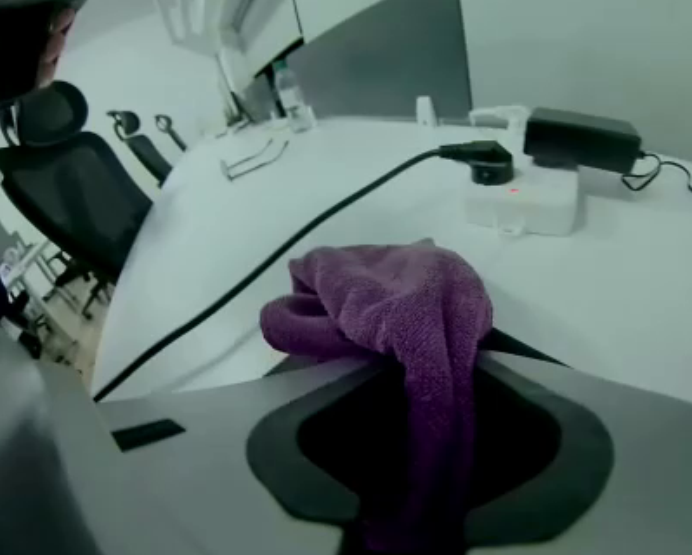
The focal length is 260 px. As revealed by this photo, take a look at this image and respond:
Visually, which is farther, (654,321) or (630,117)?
(630,117)

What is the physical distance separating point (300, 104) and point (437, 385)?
0.854m

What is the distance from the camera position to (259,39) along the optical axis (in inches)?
67.84

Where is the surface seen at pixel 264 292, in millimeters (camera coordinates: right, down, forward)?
(-66, 13, 225)

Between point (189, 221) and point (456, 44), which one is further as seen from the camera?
point (189, 221)

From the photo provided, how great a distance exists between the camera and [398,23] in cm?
33.3

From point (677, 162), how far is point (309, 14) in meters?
1.573

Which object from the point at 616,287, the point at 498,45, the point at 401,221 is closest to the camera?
the point at 616,287

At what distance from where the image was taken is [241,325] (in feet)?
0.676

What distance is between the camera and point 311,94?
0.798m

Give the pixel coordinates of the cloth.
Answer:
(385,293)

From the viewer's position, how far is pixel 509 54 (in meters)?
0.386

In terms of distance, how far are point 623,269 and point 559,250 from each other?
4.5cm

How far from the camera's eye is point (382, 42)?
39.4cm

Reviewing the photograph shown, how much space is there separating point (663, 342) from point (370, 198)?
279mm

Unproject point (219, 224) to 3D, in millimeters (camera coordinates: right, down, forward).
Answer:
(-184, -68, 380)

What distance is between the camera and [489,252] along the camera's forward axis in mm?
163

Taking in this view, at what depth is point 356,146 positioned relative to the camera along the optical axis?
0.460 metres
